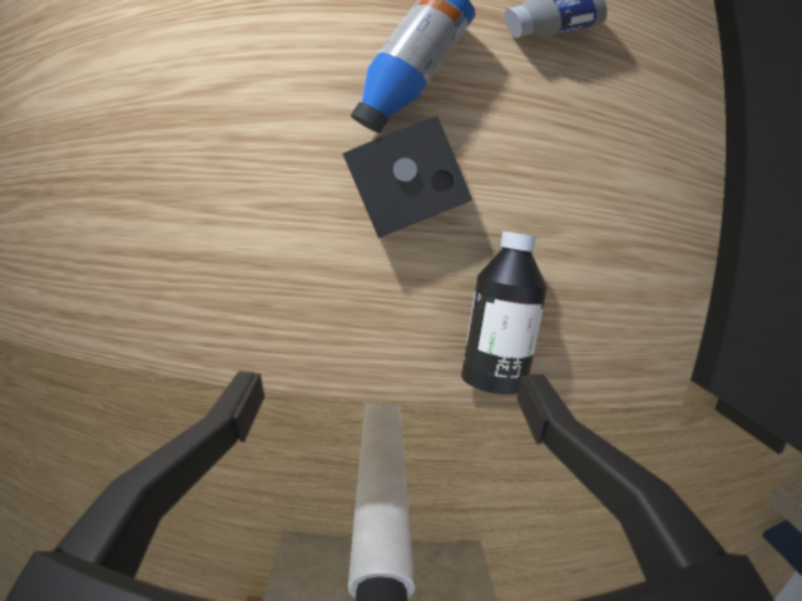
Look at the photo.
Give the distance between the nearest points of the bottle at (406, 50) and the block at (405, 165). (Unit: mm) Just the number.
5

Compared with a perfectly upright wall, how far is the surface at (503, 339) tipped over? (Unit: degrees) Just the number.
72

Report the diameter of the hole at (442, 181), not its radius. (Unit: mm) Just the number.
19

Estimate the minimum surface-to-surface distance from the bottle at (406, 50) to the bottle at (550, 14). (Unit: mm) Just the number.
34

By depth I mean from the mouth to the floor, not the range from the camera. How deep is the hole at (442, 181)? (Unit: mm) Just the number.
9

